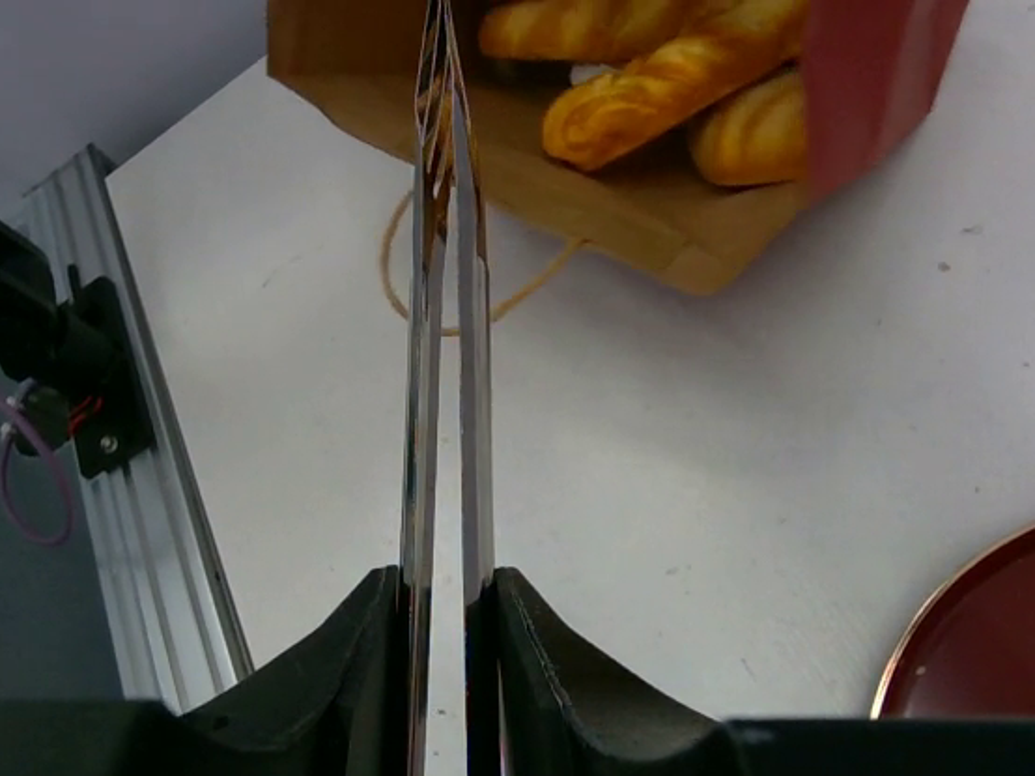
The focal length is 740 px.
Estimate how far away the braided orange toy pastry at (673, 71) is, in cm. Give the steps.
Real size ≈ 3.7 cm
Edges: (661, 47), (696, 113)
Size in the image = √((696 − 661)² + (113 − 47)²) = 75 px
Depth = focal length × real size ÷ size in the image = 740 × 3.7 ÷ 75 = 36.5 cm
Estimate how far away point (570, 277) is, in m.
0.502
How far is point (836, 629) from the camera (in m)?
0.373
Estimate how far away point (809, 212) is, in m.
0.456
